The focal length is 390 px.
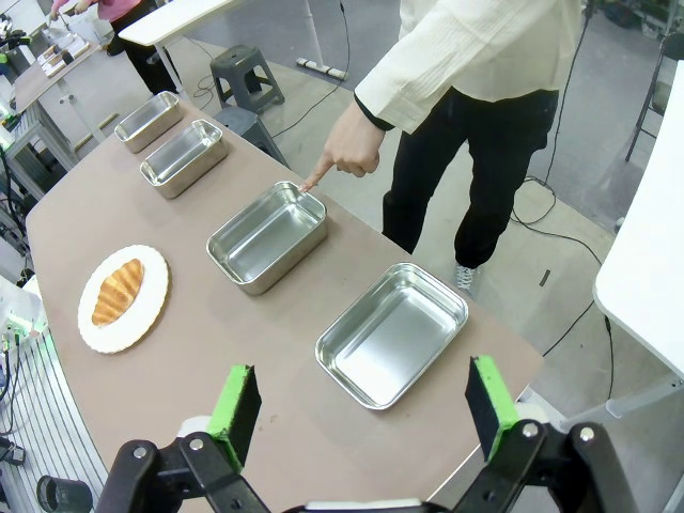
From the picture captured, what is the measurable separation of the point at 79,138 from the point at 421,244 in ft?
9.726

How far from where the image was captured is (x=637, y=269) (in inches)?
19.92

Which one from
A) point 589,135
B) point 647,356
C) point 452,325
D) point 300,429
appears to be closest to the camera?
point 300,429

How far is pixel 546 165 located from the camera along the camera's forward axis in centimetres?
175.1

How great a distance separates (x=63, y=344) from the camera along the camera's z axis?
622 mm

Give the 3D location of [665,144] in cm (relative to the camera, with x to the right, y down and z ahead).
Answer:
(72.9, -27.0, 62.4)

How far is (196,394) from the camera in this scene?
52.9cm

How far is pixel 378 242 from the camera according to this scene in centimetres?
61.3

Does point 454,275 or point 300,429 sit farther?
point 454,275

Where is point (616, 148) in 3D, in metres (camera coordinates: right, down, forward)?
(1.550, -0.658, 1.738)

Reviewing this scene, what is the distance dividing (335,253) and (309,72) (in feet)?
7.749

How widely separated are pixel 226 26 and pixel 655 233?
418.6 centimetres

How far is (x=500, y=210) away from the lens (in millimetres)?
1058

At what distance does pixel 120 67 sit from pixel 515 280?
408.7 centimetres

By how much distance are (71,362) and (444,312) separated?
677 millimetres

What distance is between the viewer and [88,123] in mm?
1725

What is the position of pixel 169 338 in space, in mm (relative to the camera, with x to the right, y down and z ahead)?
(-286, 122, 588)

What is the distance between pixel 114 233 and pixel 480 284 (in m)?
1.297

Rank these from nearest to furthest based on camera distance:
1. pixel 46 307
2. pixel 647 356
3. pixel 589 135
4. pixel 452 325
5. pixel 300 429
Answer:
pixel 300 429
pixel 452 325
pixel 46 307
pixel 647 356
pixel 589 135

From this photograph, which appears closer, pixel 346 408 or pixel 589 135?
pixel 346 408

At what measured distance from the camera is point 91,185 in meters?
0.863

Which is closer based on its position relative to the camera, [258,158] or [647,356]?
[258,158]

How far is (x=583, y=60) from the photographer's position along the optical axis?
2212 millimetres
